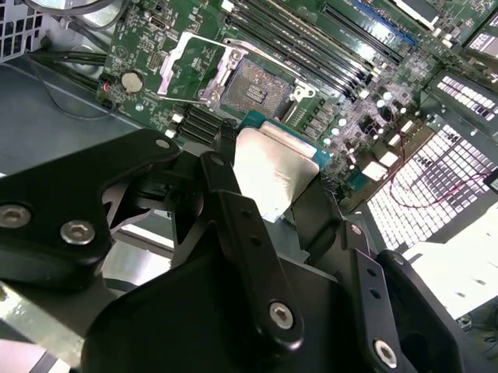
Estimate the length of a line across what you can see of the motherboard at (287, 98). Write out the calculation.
True span ≈ 32.9 cm
Opposite edges: (98, 98), (419, 98)
Apparent span = 419 - 98 = 321 px
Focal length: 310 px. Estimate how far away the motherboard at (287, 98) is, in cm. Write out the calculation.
Distance from the camera = focal length × true span / apparent span = 310 × 32.9 / 321 = 31.8 cm
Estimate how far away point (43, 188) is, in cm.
6.6
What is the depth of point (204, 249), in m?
0.091
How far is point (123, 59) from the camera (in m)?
0.296
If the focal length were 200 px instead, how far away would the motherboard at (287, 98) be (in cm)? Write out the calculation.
Distance from the camera = focal length × true span / apparent span = 200 × 32.9 / 321 = 20.5 cm
